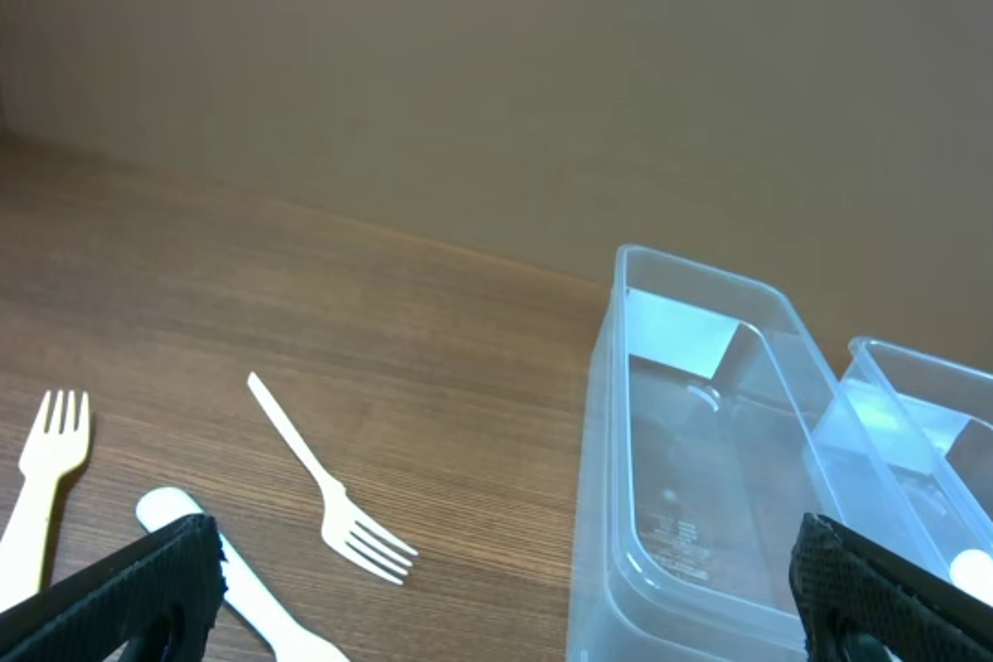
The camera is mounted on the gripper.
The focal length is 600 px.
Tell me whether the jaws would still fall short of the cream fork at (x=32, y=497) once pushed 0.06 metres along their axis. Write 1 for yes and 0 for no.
1
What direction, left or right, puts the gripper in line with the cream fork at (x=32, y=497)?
left
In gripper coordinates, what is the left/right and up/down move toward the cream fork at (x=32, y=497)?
0.214 metres left; 0.110 metres down
